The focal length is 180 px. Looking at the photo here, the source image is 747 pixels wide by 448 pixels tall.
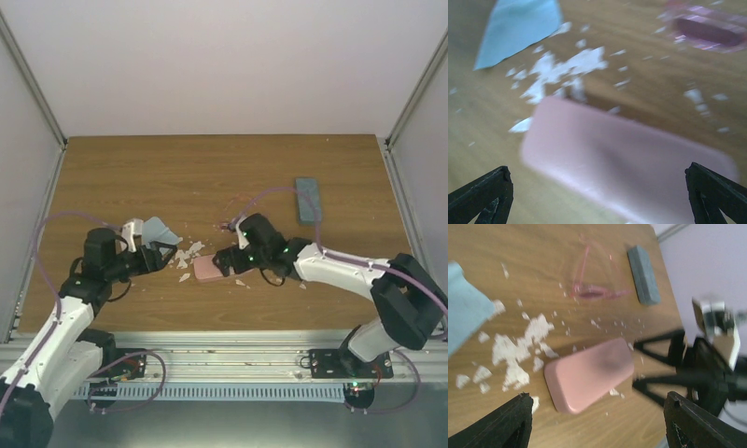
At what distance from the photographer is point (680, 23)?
0.17 metres

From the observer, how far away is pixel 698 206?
0.273ft

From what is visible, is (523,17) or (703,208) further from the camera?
(523,17)

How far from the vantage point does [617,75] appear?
0.18 m

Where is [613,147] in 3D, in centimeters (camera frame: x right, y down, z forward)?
(1.2, 2.8, 14.5)

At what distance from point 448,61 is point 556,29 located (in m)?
0.19

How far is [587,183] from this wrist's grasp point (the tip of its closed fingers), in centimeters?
5.2

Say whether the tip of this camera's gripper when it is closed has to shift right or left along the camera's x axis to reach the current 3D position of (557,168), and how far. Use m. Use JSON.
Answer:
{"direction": "left", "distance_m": 0.034}

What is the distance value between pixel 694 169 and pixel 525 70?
20.8cm

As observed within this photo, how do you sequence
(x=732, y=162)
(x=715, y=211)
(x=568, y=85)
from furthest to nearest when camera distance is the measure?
(x=568, y=85) → (x=732, y=162) → (x=715, y=211)

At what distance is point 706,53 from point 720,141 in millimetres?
75

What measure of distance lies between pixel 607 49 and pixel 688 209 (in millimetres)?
157

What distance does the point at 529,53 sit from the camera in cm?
22.4

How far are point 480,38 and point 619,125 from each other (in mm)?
246

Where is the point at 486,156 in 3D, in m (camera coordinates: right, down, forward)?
(-0.135, 0.053, 0.220)

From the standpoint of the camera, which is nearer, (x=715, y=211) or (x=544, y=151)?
(x=715, y=211)

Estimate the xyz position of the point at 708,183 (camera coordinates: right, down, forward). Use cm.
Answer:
(4.6, 2.9, 7.6)

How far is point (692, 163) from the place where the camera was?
90mm

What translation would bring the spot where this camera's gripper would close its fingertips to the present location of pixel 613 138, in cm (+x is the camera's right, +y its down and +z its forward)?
(1.2, -1.2, 5.2)

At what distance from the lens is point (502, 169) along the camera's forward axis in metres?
0.09

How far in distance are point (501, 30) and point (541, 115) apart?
15.6cm

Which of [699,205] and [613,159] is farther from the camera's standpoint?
[613,159]

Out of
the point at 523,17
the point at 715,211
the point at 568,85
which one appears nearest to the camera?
the point at 715,211

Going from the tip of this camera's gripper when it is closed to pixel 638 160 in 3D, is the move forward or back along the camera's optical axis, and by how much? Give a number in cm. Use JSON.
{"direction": "forward", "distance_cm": 4.4}

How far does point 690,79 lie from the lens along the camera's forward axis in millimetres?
157

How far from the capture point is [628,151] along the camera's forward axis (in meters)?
0.14

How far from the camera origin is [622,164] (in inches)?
5.52
